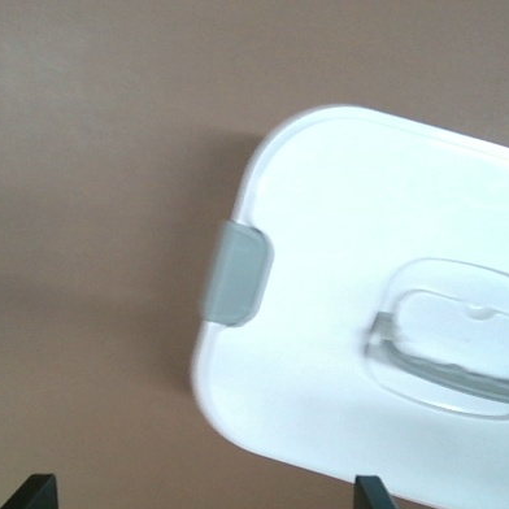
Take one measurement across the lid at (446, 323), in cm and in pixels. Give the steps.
Physical size ≈ 25.0 cm
Edges: (398, 493), (498, 145)
Size in pixels = √((498 − 398)² + (493 − 145)²) = 362 px
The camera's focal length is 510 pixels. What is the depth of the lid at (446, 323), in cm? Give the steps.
Depth = focal length × physical size / size in pixels = 510 × 25.0 / 362 = 35.2 cm
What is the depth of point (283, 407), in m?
0.357
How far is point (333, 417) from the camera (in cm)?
35.9
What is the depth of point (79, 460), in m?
0.541
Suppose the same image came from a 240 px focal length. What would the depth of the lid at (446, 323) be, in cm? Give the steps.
Depth = focal length × physical size / size in pixels = 240 × 25.0 / 362 = 16.6 cm
